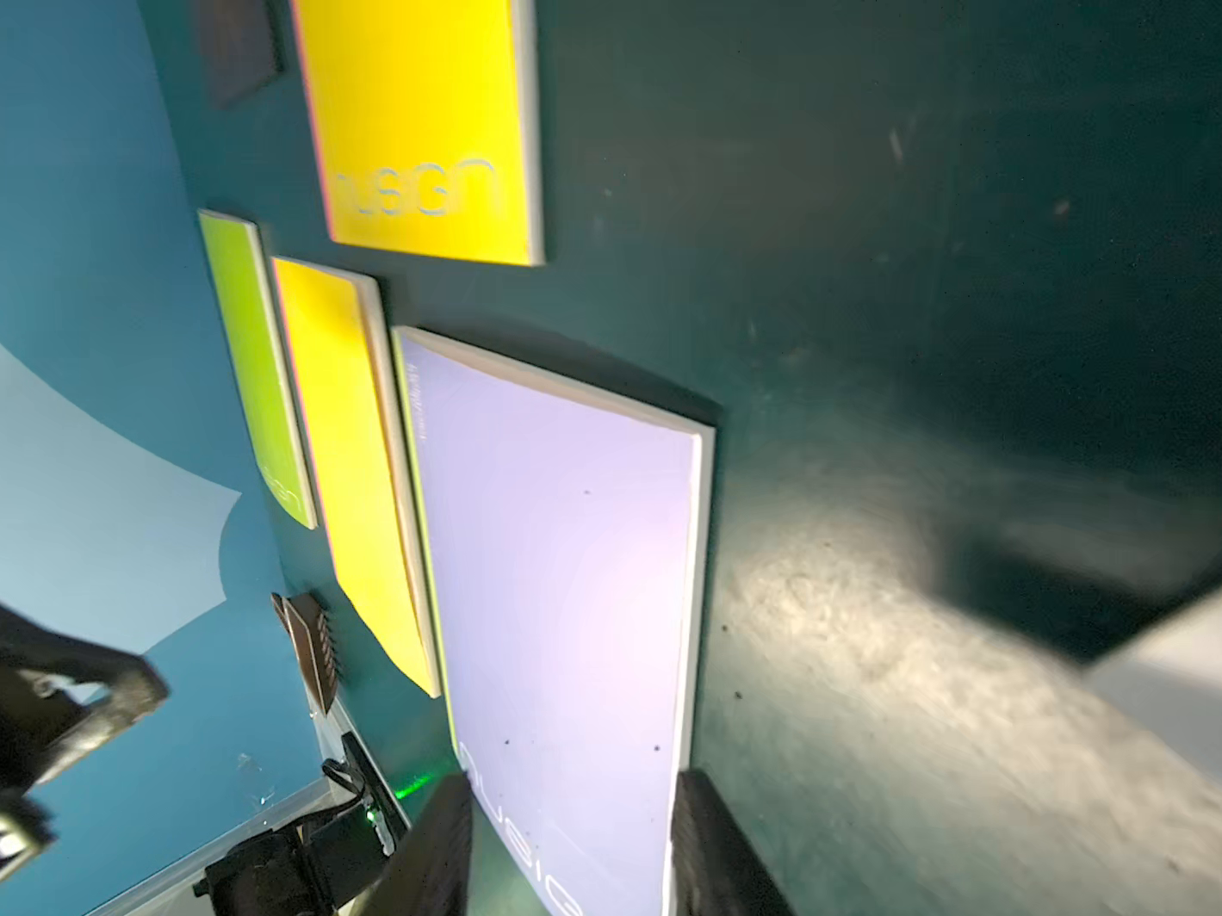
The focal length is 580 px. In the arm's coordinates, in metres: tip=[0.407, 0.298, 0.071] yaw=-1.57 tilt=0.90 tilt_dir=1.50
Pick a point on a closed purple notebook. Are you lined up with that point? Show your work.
Closed purple notebook: pixel (561, 580)
Spot straight below the gripper: (768, 671)
Error right in the picture ≈ -0.068 m
Error up in the picture ≈ -0.009 m, ignoring height (the point only appears above the landing spot because of the viewpoint)
Picture right, in the arm's axes = (cos(yaw), sin(yaw)) = (cos(-1.57), sin(-1.57)) = (0.001, -1.000)
Picture up, in the arm's axes = (-sin(yaw), cos(yaw)) = (1.000, 0.001)
Move = error right · picture right + error up · picture up = -0.068 · (0.001, -1.000) + (-0.009) · (1.000, 0.001) = (-0.009, 0.068) m
Goal = tip + move = (0.407, 0.298) + (-0.009, 0.068) = (0.398, 0.366) m
Distance to move = √((-0.009)² + 0.068²) = 0.069 m
Lined up (within 0.02 m)? 0.069 ≥ 0.02, so no
